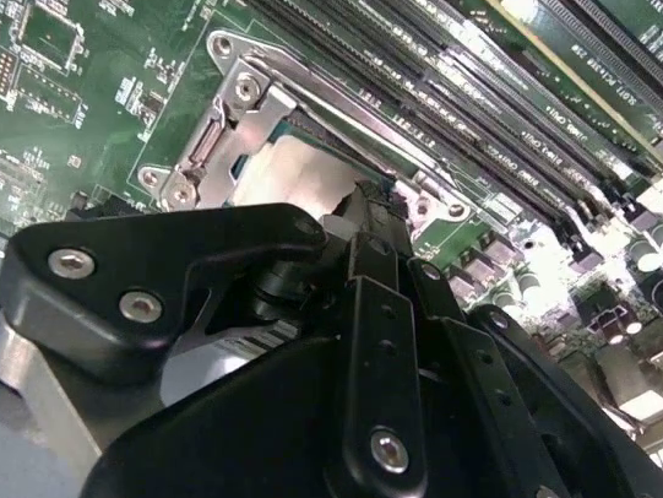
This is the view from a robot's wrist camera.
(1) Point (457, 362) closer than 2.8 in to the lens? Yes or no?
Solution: No.
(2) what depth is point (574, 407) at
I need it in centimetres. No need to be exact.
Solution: 10 cm.
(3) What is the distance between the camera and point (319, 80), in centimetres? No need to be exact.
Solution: 15 cm.
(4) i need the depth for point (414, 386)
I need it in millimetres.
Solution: 76 mm.
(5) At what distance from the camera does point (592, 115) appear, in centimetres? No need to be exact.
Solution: 15 cm.
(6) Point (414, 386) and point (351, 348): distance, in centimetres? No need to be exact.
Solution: 1 cm.
